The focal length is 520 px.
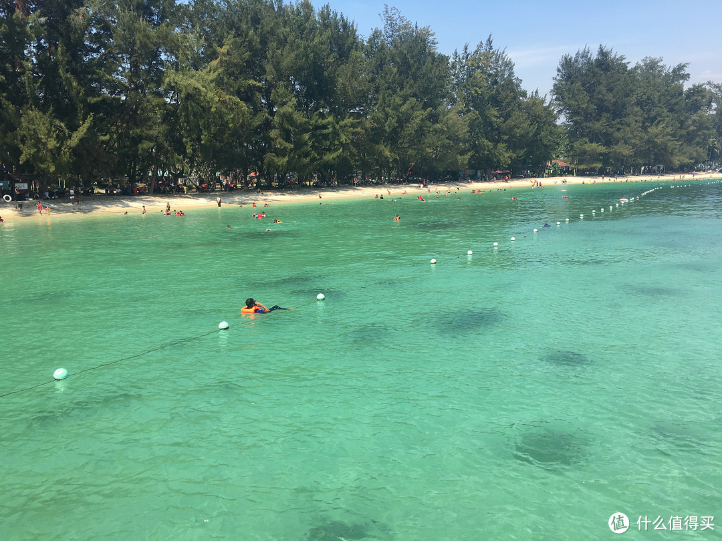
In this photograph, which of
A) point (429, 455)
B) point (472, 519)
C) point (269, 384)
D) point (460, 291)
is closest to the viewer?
point (472, 519)

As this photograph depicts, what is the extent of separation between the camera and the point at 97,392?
51.3 feet

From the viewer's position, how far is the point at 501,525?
32.6 ft

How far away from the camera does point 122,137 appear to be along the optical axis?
2857 inches

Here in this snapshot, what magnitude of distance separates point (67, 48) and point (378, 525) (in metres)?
74.5

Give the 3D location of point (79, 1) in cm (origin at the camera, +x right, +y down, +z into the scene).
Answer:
(-3655, -3499, 6725)

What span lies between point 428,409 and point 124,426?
809cm

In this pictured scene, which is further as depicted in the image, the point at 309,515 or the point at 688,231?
the point at 688,231

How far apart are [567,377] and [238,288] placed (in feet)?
59.3

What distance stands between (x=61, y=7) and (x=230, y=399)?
70.7 metres

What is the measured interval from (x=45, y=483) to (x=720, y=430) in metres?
15.9

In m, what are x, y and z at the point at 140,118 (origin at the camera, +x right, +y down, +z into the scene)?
(-30.47, -20.97, 71.50)

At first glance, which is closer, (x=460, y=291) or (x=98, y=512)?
(x=98, y=512)

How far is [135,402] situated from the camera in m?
14.9

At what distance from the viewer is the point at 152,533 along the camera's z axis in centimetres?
980

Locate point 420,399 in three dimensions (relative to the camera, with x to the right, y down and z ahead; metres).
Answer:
(1.71, 3.70, 14.83)

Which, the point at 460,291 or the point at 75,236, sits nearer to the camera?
the point at 460,291

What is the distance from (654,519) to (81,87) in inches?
2903

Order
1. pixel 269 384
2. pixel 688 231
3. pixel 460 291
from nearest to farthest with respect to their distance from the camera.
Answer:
pixel 269 384, pixel 460 291, pixel 688 231

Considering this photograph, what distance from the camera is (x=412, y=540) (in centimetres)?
951

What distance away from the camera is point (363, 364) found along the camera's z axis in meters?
17.6

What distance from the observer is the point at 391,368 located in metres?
17.1

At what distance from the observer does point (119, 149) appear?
71.6 m
